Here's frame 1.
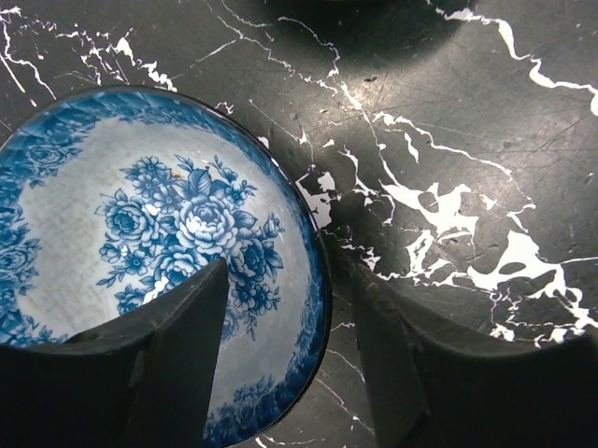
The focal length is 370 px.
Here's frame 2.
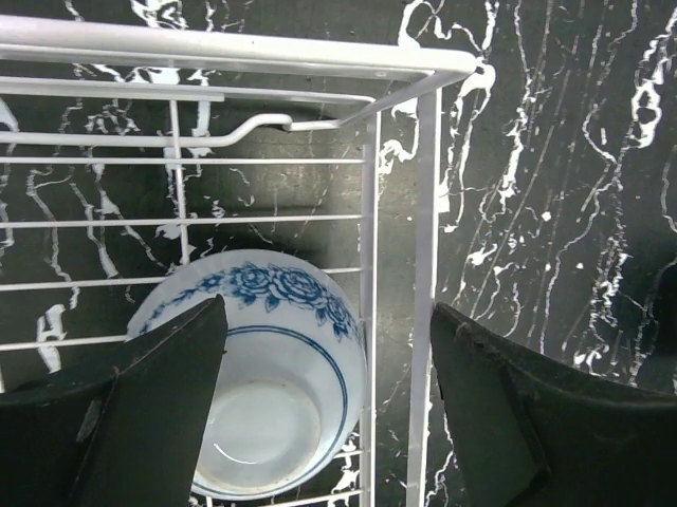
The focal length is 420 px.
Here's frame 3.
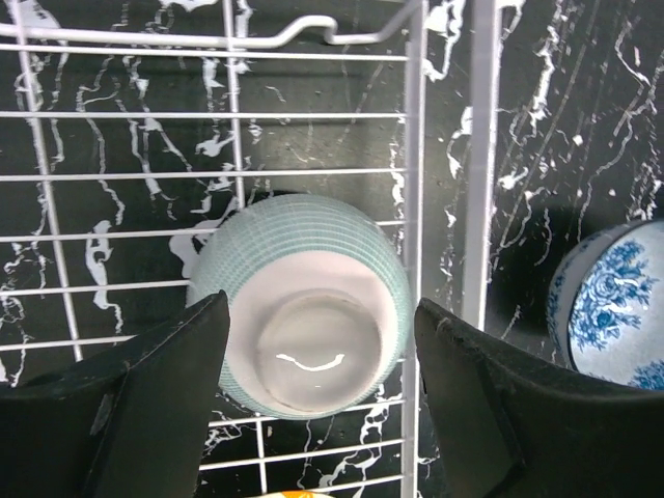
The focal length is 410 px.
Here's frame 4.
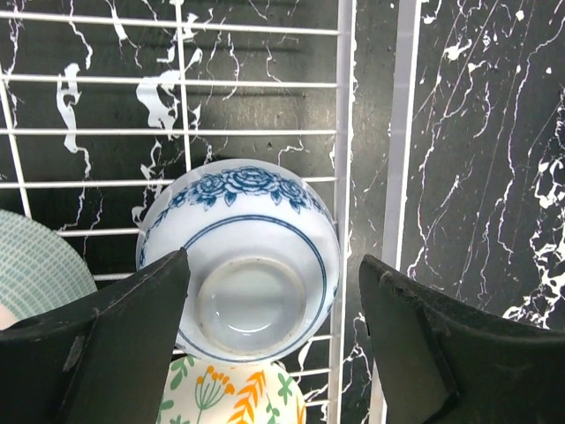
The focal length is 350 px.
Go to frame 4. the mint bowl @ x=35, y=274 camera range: 15.9 cm
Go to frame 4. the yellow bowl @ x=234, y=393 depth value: 20.1 cm
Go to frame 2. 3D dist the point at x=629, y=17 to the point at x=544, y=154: 9.9 cm
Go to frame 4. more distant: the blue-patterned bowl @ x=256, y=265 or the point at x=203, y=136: The point at x=203, y=136
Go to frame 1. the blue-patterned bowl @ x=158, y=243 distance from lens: 15.5 cm
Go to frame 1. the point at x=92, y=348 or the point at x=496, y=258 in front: The point at x=92, y=348
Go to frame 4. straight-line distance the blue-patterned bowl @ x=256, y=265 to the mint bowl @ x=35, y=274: 10.4 cm
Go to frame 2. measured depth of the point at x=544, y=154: 26.7 cm
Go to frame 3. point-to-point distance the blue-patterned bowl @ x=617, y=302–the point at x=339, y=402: 24.0 cm
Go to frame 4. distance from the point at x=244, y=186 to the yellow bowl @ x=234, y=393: 12.4 cm
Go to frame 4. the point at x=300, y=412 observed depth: 22.6 cm
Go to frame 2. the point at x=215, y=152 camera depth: 22.3 cm
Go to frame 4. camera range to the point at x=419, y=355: 8.4 cm
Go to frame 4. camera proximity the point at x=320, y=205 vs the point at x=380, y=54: The point at x=320, y=205
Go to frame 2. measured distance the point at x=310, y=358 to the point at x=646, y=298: 29.2 cm
